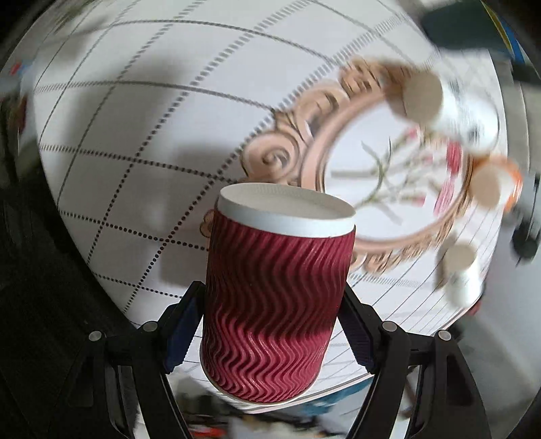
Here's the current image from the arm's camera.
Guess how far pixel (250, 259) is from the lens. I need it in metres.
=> ~0.074 m
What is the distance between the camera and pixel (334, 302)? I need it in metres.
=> ~0.087 m
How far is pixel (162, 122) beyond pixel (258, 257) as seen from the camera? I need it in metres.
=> ~0.045 m
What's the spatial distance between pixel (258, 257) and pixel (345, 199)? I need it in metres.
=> ~0.118 m
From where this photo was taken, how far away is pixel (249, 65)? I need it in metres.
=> ~0.111 m
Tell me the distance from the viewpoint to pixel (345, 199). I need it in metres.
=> ~0.164 m
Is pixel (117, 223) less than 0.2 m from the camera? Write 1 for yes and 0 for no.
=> 1
